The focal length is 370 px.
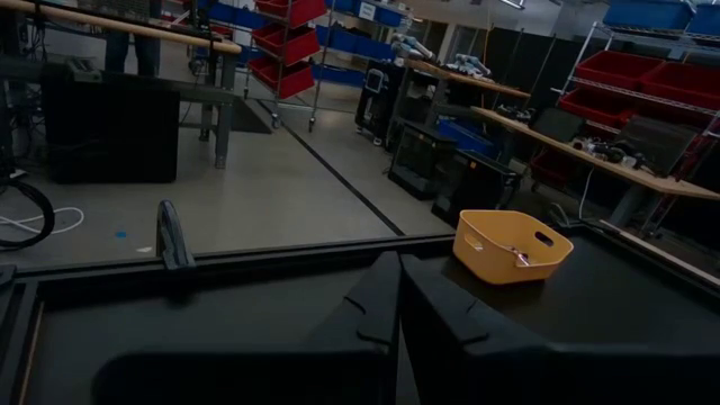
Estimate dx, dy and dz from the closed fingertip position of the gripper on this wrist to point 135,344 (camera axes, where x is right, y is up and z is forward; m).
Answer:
(-0.178, -0.084, 0.158)

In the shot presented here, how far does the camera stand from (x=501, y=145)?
310.9 centimetres

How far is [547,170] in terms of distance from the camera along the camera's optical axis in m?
3.24

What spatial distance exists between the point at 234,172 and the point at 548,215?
8.406ft

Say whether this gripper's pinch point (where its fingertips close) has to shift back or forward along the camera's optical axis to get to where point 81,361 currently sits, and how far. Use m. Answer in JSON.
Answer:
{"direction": "forward", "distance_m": 0.137}

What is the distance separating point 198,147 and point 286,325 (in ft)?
9.09

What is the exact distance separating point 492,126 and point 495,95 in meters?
0.38

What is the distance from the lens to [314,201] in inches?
96.08

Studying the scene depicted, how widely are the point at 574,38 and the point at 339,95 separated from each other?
267.0 cm

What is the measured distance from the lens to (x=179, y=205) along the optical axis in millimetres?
2009

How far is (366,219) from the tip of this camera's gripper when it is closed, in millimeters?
2277

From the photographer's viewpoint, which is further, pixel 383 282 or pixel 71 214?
pixel 71 214

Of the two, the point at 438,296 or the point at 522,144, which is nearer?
the point at 438,296

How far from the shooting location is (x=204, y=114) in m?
2.70

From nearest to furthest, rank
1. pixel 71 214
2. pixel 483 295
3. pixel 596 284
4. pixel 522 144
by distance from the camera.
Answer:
1. pixel 483 295
2. pixel 596 284
3. pixel 71 214
4. pixel 522 144

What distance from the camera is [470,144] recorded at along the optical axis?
9.929 ft

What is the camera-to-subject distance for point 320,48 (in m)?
3.38

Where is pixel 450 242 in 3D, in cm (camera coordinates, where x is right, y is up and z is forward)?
(12.6, -5.2, 52.0)

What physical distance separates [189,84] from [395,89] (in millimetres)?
2095

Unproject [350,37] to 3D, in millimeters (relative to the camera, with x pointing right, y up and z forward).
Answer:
(-112, 1568, 3383)

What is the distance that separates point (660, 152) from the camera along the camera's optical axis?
236.5 cm

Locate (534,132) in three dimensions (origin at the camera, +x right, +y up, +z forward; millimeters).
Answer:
(1283, 550, 2699)

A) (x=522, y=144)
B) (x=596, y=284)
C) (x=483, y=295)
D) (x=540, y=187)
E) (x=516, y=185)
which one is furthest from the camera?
(x=540, y=187)

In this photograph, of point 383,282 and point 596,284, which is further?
point 596,284

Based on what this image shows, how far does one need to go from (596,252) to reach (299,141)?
3.14 meters

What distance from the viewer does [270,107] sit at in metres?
4.39

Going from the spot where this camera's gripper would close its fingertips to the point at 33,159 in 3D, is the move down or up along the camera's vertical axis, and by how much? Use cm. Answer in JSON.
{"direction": "up", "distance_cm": 26.5}
